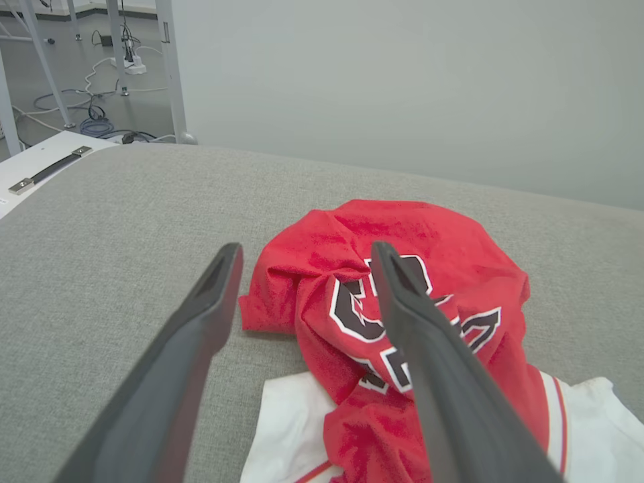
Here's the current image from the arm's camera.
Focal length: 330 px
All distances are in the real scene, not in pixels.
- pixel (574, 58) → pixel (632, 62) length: 3.7 in
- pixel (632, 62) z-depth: 20.9 in
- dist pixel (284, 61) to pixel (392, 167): 11.7 in
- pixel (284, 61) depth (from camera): 22.5 in
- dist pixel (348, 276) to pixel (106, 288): 7.5 in
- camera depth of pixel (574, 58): 21.0 in
